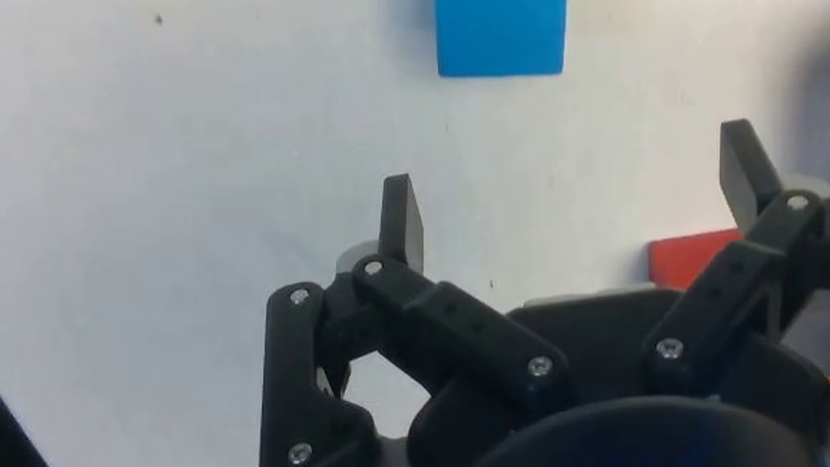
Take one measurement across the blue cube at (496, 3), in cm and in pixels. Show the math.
Real size ≈ 4.7 cm
Edge pixels: (435, 3), (565, 3)
Size in the image = 565 - 435 = 130 px
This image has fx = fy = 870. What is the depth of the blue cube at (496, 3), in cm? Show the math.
Distance from the camera = focal length × real size / size in the image = 870 × 4.7 / 130 = 31.5 cm
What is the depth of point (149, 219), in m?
0.432
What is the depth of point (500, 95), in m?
0.395
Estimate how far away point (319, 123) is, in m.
0.401
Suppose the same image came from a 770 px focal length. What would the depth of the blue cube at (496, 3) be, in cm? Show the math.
Distance from the camera = focal length × real size / size in the image = 770 × 4.7 / 130 = 27.8 cm
